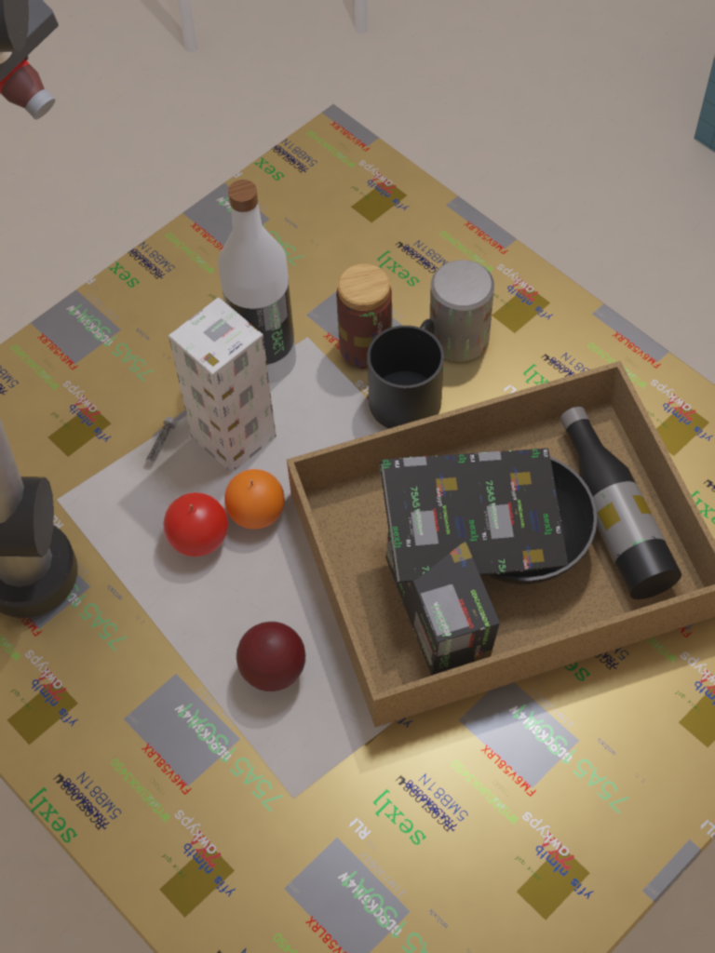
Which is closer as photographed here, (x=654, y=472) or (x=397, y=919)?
(x=397, y=919)

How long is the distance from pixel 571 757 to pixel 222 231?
0.812 metres

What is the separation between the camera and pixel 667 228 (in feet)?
9.477

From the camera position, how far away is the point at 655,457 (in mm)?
1605

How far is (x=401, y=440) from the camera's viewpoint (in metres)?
1.622

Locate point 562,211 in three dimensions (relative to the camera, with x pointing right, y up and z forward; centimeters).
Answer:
(41.6, 53.7, 291.7)

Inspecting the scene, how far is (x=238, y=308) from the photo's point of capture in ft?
5.274

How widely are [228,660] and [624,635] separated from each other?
42.3 cm

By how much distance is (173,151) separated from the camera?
3026mm

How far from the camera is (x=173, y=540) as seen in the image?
157.3 centimetres

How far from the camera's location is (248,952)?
4.570 feet

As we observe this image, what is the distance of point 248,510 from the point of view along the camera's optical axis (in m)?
1.583

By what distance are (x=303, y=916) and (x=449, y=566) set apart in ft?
1.238

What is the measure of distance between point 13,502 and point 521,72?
2.033 meters

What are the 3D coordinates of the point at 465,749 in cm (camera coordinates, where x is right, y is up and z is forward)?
(11.3, -28.4, 149.2)

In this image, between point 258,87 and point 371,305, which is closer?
point 371,305

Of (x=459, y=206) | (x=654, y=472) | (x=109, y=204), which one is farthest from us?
(x=109, y=204)
